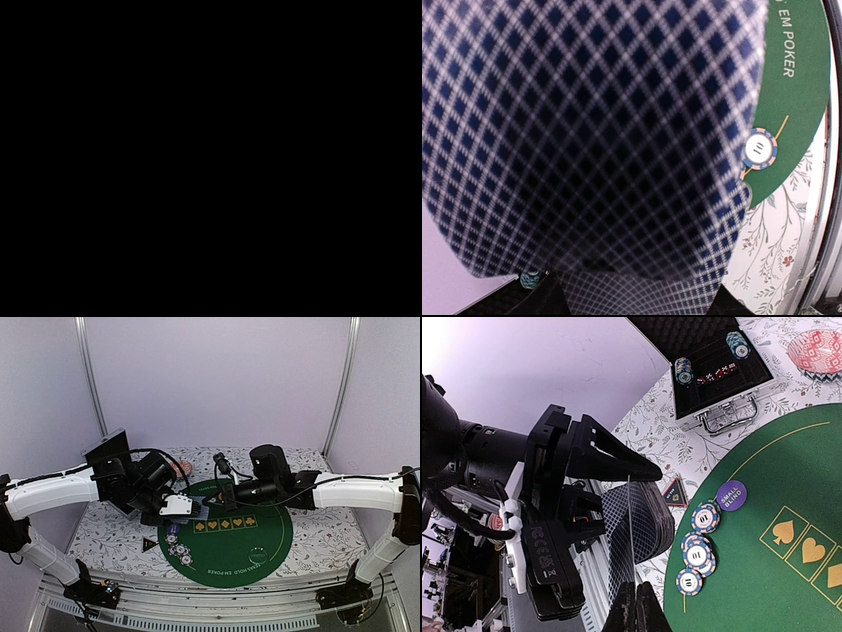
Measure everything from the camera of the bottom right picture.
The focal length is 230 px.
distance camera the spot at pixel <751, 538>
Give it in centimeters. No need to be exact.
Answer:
Approx. 26 cm
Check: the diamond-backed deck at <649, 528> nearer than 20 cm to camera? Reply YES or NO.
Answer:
YES
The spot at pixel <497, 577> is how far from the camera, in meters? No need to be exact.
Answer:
Approx. 2.96 m
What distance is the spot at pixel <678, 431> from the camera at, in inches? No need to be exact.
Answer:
Approx. 17 in
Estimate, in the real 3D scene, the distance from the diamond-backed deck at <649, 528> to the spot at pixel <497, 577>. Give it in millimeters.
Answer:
Approx. 3913 mm
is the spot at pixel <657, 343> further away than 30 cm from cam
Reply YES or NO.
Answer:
YES
